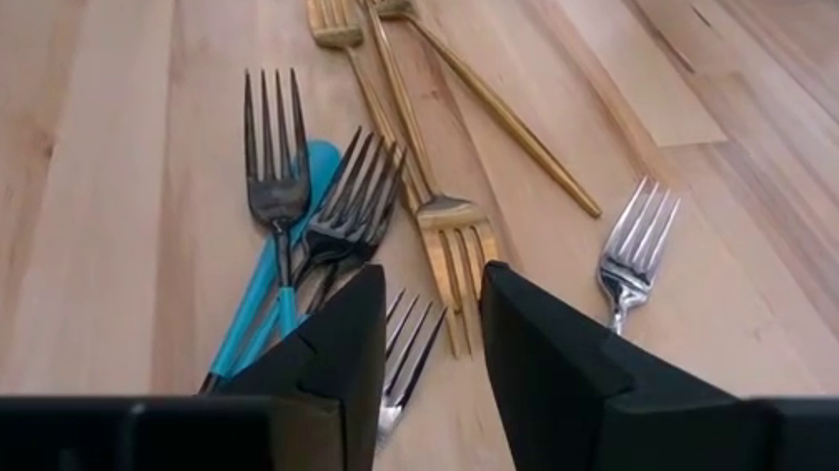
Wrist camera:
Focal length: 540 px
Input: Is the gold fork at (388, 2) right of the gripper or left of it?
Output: left
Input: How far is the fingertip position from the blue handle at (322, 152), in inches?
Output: 5.4
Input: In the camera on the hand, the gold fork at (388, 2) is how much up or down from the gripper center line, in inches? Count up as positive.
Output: 1.9
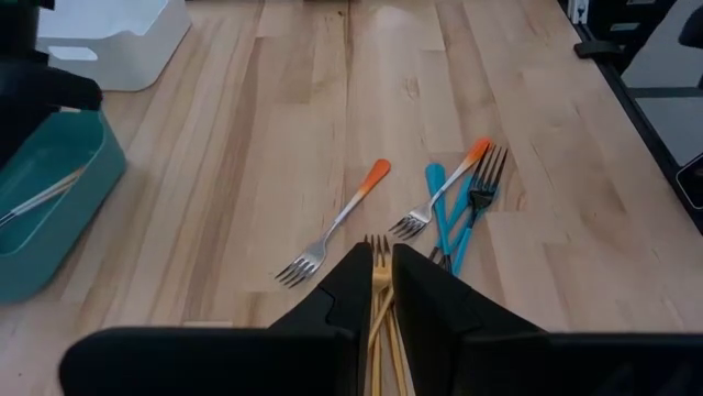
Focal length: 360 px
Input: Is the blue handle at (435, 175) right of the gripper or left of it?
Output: right
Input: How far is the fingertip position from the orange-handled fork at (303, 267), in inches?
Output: 8.9
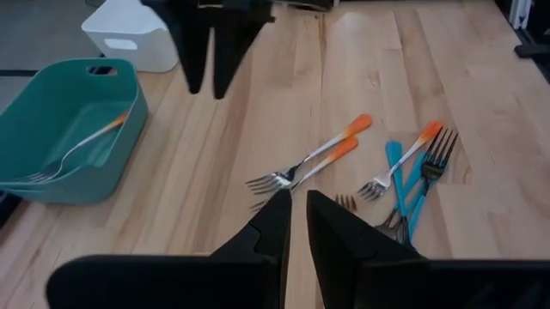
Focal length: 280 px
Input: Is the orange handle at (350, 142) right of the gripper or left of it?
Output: right
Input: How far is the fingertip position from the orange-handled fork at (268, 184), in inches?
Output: 9.4
